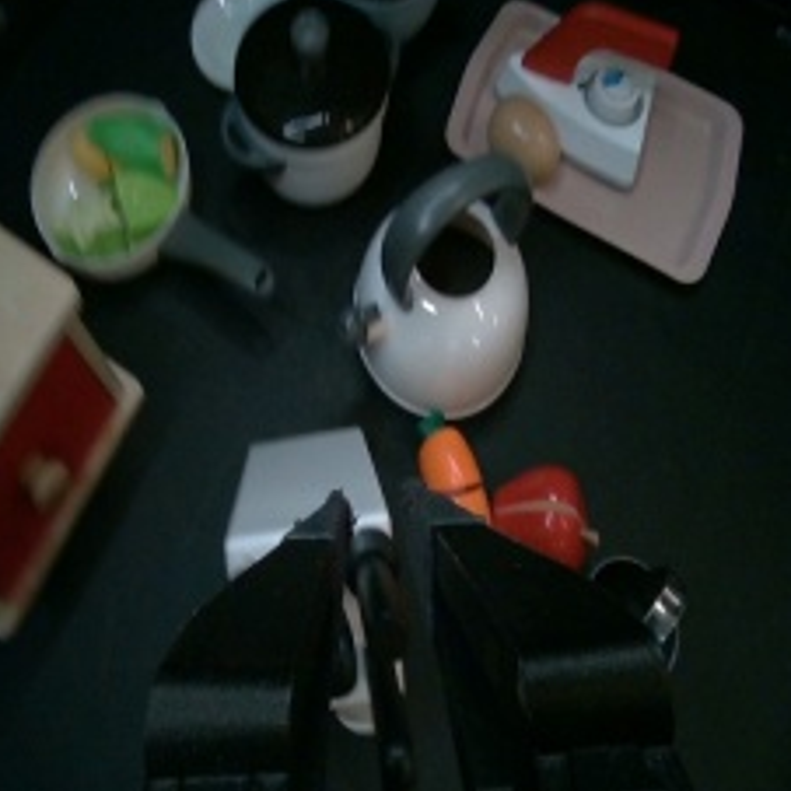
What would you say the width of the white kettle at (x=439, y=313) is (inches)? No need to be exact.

Something like 4 in.

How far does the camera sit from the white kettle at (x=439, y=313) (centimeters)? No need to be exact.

Around 35 cm.

